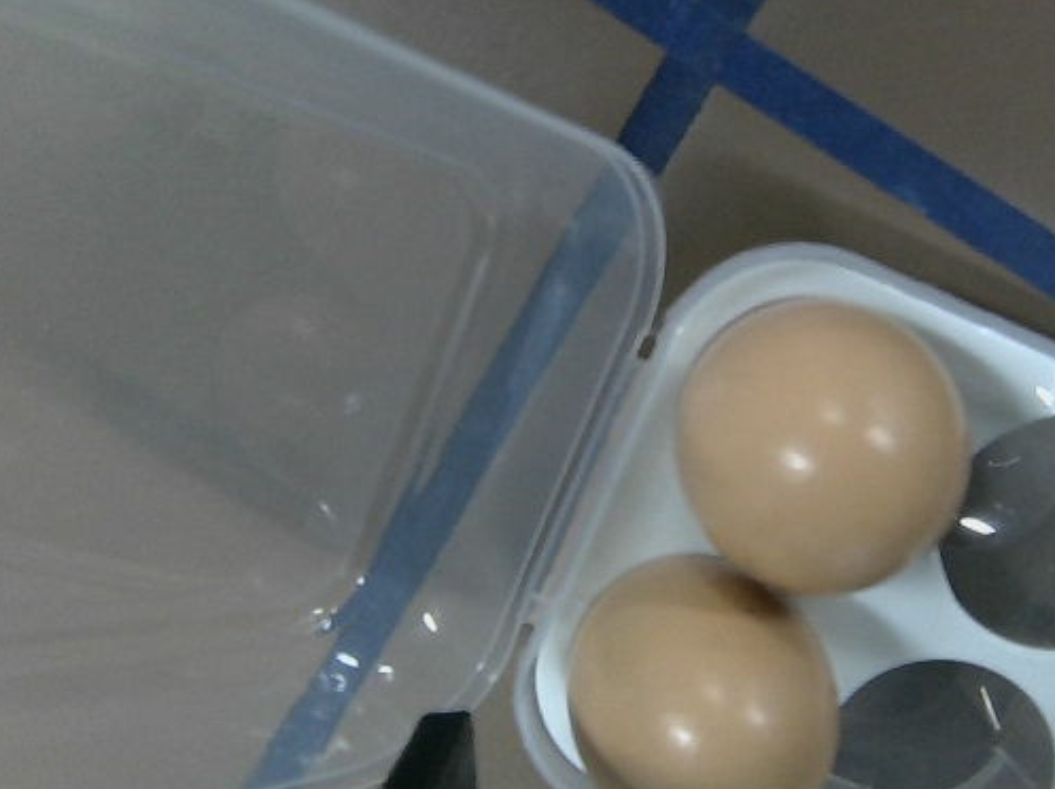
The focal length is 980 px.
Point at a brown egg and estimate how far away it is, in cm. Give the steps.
Position in the image: (701, 696)
Edges: (581, 627), (821, 787)
Apparent span = √((821 − 581)² + (787 − 627)²) = 288 px
Physical span ≈ 4.3 cm
Distance = focal length × physical span / apparent span = 980 × 4.3 / 288 = 14.6 cm
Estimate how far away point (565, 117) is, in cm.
17.4
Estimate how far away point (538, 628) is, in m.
0.165
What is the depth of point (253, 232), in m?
0.177
